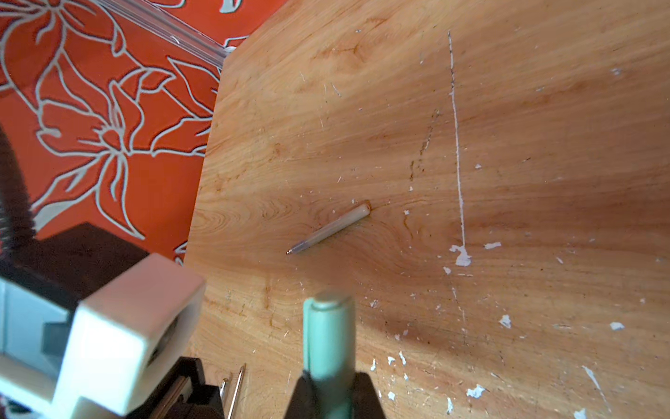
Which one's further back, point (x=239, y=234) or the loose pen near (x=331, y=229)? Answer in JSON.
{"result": "point (x=239, y=234)"}
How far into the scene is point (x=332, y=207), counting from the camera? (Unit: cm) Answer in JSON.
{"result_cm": 32.7}
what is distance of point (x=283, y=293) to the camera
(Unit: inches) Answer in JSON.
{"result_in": 14.2}
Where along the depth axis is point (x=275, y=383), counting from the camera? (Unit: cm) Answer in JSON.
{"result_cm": 33.8}
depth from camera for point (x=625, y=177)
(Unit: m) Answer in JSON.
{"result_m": 0.162}
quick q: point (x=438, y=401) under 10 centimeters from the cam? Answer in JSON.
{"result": false}
